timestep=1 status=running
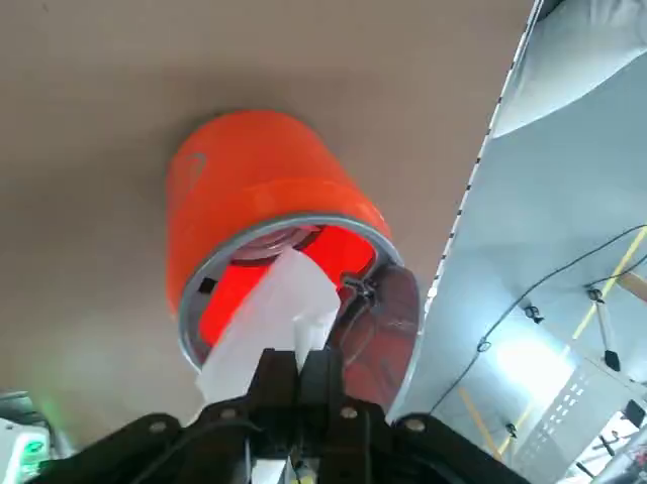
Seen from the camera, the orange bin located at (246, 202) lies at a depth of twenty-five centimetres.
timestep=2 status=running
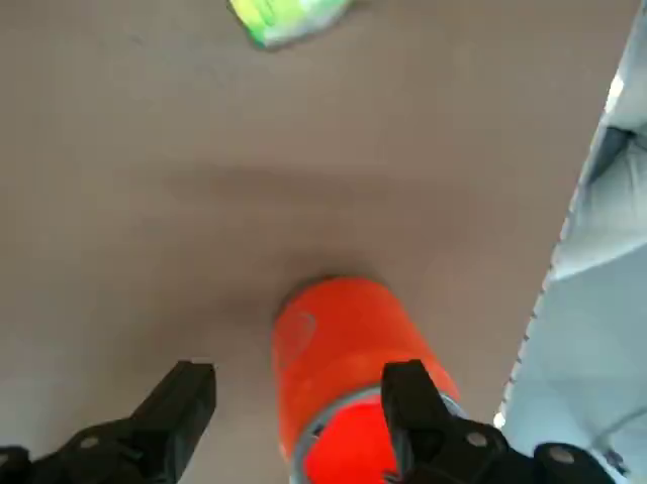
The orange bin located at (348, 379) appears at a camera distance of thirty-three centimetres.
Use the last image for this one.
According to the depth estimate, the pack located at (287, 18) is thirty-five centimetres from the camera.
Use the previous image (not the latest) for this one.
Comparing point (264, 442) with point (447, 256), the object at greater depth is point (447, 256).
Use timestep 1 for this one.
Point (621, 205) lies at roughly one hundred eighty-seven centimetres from the camera.
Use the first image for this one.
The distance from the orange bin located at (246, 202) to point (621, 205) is two hundred twenty centimetres.
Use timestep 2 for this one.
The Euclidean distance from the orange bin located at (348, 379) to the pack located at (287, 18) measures thirty-two centimetres.
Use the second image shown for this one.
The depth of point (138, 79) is thirty-nine centimetres.
